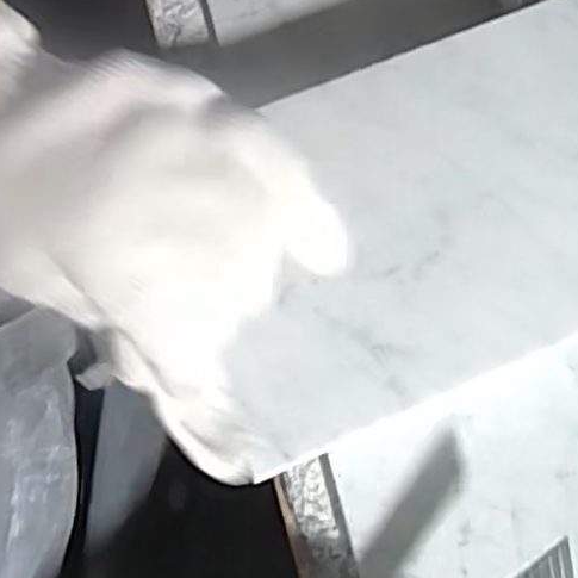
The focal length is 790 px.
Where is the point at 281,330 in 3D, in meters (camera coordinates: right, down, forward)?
(-0.002, 0.017, 0.337)

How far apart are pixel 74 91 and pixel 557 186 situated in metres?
0.207

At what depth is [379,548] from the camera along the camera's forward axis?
1.217 feet

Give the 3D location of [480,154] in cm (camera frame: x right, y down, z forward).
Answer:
(8.7, -6.1, 34.5)

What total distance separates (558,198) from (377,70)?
10.2 cm

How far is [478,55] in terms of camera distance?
35.5 cm

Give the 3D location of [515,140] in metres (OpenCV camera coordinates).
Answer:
(0.103, -0.068, 0.345)

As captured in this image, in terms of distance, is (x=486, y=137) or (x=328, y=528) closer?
(x=486, y=137)

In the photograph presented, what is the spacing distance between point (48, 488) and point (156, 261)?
18.0 cm

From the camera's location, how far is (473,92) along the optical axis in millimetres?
352

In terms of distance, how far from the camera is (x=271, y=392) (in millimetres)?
335

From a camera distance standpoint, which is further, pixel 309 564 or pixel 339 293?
pixel 309 564

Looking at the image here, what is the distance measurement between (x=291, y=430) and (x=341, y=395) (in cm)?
2.5

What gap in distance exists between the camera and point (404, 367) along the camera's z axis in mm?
331

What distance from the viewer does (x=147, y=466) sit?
0.440 meters

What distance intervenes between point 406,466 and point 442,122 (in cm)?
16.2

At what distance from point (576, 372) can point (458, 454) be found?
2.74 inches

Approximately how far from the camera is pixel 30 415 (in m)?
0.372

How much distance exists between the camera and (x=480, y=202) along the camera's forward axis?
34.2cm

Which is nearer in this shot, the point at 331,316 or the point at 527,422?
the point at 331,316

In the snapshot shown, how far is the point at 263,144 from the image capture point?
27.1 cm
